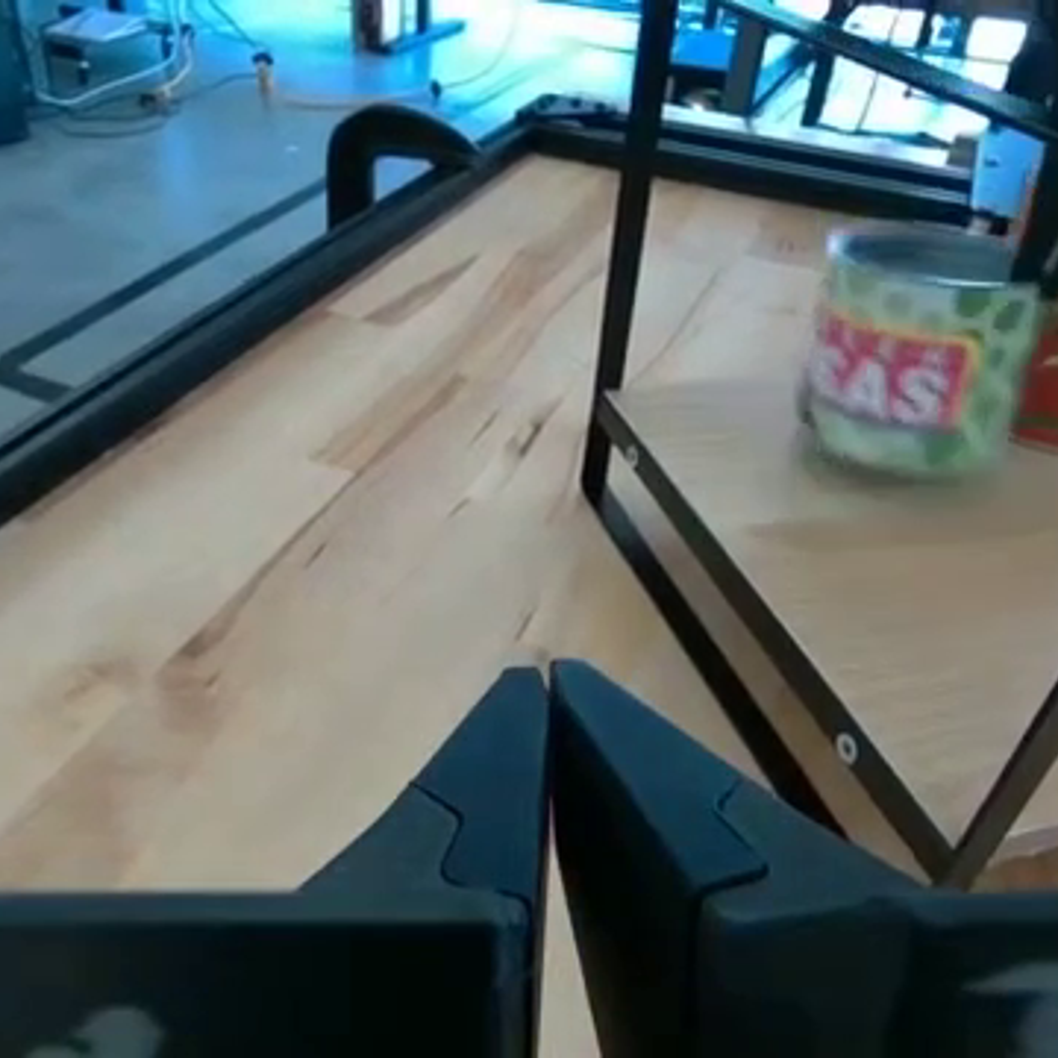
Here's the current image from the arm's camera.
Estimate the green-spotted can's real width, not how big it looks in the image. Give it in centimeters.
Approx. 6.0 cm.
